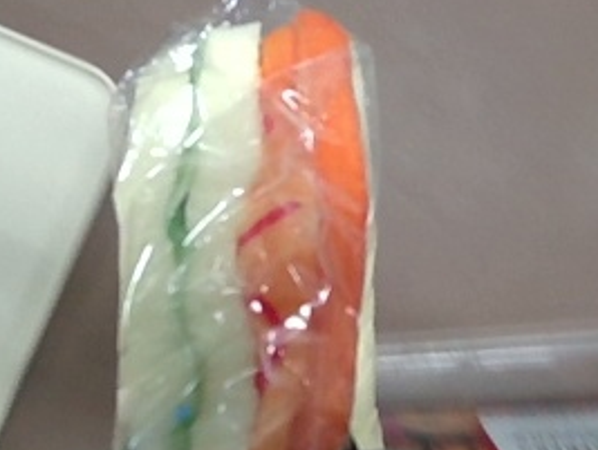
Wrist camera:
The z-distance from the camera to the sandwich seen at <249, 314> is 4.8 inches.
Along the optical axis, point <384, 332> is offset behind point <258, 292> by 14.9 inches.
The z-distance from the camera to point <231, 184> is 5.1 inches.
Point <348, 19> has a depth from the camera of 19.2 inches.
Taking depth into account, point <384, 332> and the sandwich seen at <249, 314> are 15.2 inches apart.
